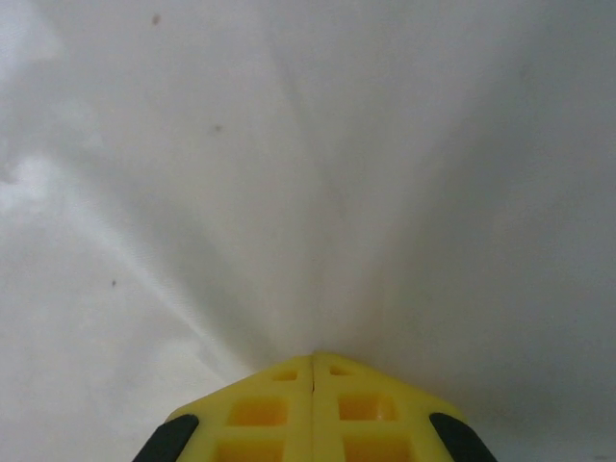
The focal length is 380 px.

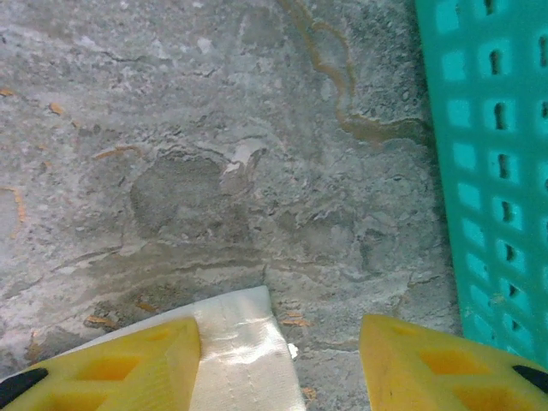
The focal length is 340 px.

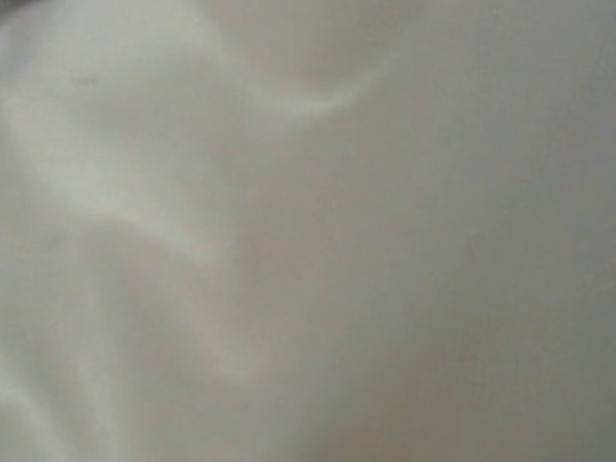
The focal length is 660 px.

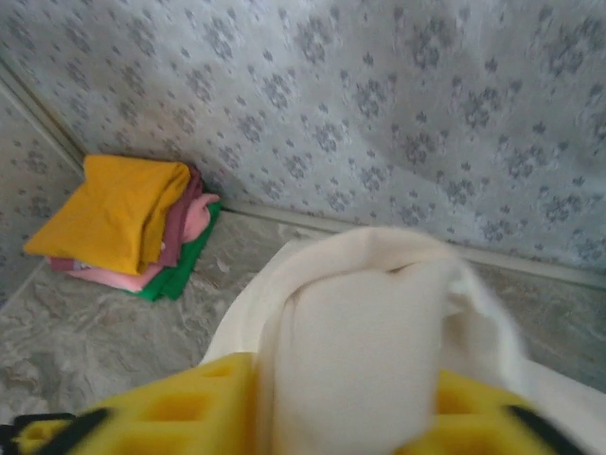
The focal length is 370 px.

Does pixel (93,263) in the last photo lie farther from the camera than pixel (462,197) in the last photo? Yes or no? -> yes
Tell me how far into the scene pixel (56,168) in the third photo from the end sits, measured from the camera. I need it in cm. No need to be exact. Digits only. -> 8
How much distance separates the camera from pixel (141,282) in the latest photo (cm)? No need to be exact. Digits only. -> 55
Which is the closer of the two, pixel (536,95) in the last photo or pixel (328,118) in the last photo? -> pixel (536,95) in the last photo
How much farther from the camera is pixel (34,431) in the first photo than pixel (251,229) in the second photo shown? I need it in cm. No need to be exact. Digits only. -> 6
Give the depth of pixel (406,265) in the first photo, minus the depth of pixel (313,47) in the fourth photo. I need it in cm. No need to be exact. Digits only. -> -31
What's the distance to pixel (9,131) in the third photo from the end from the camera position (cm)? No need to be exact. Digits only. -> 7
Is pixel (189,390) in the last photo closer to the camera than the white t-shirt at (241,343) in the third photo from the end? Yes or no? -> yes
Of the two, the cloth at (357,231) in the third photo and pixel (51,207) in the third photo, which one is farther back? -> pixel (51,207) in the third photo
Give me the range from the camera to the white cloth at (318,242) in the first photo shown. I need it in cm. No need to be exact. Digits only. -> 9
